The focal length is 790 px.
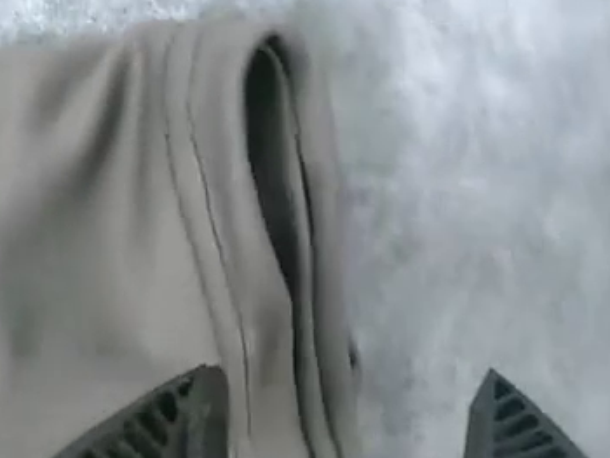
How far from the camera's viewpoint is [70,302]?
0.15 meters

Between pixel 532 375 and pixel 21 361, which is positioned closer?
pixel 21 361

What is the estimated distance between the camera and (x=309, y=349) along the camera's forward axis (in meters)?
0.16

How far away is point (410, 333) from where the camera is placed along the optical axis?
0.19 metres

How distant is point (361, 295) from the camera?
187 millimetres

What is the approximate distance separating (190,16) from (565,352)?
0.394 feet

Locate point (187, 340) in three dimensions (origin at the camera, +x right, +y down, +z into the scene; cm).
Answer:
(-2.3, 2.2, 15.1)

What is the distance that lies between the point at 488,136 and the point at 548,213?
24mm

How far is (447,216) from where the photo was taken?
188 millimetres

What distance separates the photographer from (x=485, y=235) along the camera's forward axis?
0.623ft

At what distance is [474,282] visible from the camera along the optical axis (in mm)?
192

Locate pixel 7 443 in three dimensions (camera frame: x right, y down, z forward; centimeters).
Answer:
(-5.6, 4.0, 14.6)

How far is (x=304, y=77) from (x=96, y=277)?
55mm

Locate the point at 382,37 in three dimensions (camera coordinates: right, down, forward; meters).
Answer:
(0.017, -0.043, 0.178)

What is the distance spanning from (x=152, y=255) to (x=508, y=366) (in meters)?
0.10

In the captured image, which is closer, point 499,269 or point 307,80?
point 307,80

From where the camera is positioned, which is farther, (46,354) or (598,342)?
(598,342)

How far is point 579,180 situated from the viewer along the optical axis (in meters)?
0.19

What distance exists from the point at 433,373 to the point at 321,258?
55 millimetres

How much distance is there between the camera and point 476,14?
18.1 centimetres

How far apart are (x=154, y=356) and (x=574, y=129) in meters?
0.11
